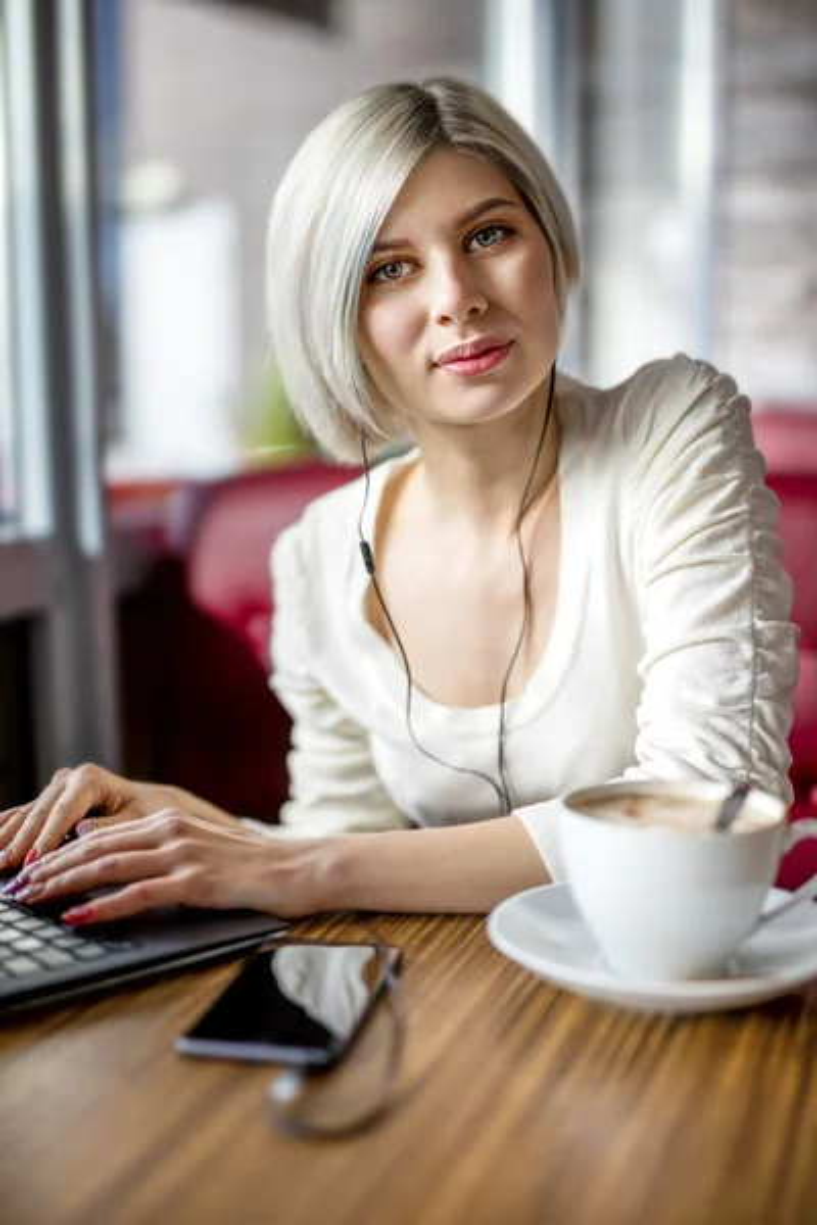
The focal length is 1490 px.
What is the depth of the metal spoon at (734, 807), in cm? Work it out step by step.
Edges: (744, 783), (719, 832)
True span parallel to the image plane ≈ 3.1 cm
Span in the image = sqrt((744 - 719)^2 + (832 - 783)^2) = 55 px
Depth = focal length * true span / span in the image = 1490 * 3.1 / 55 = 84.0 cm
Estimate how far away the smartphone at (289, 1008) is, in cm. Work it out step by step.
Edges: (176, 1049), (401, 955)
True span parallel to the image plane ≈ 13.5 cm
Span in the image = sqrt((401 - 176)^2 + (1049 - 955)^2) = 244 px
Depth = focal length * true span / span in the image = 1490 * 13.5 / 244 = 82.4 cm
